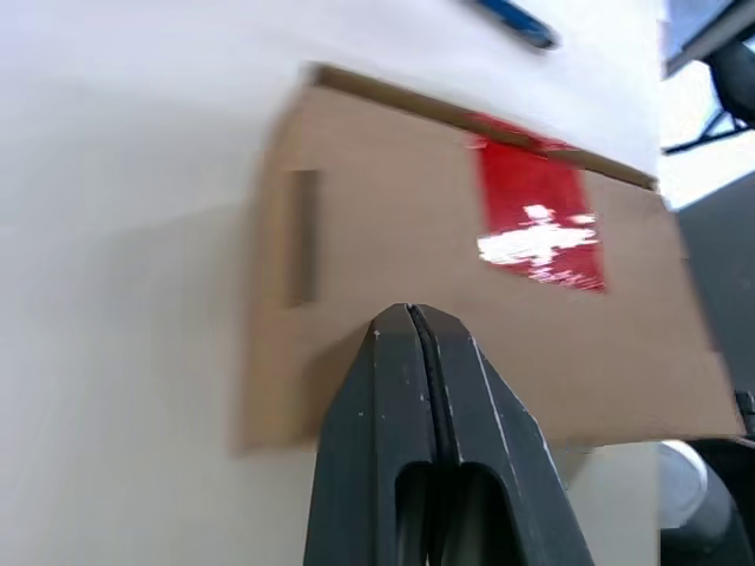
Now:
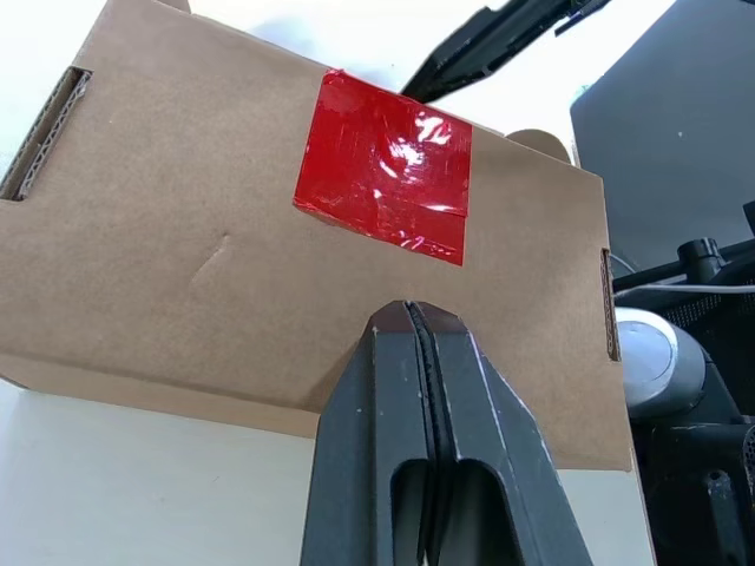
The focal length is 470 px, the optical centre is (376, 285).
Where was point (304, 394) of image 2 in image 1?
hidden
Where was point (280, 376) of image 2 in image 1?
hidden
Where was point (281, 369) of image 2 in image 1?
hidden
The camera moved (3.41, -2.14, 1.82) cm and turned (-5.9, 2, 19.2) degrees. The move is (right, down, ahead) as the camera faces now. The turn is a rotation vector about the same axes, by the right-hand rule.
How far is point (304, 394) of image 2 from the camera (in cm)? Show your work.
Same point in image 1: hidden, so can't triangulate
Estimated depth ≈ 9.7 cm
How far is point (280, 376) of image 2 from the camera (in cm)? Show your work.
Same point in image 1: hidden, so can't triangulate
Estimated depth ≈ 9.7 cm
